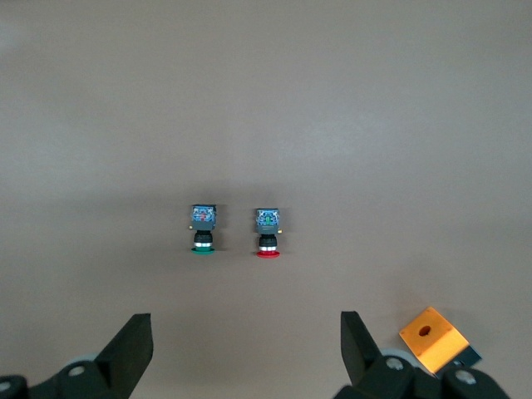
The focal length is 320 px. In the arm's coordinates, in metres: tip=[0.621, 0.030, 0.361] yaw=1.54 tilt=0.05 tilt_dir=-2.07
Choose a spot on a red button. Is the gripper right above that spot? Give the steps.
Red button: pixel (267, 232)
Where the gripper would land: (268, 218)
Offset right in the picture ≈ -0.002 m
Offset up in the picture ≈ -0.022 m
Picture right, in the arm's axes = (cos(yaw), sin(yaw)) = (cos(1.54), sin(1.54)) = (0.031, 1.000)
Picture up, in the arm's axes = (-sin(yaw), cos(yaw)) = (-1.000, 0.031)
Move = offset right × picture right + offset up × picture up = -0.002 × (0.031, 1.000) + (-0.022) × (-1.000, 0.031) = (0.022, -0.003) m
Goal = tip + move = (0.621, 0.030) + (0.022, -0.003) = (0.643, 0.027) m
Length of the move = √(0.022² + (-0.003)²) = 0.022 m
Lined up (within 0.02 m)? 0.022 ≥ 0.02, so no
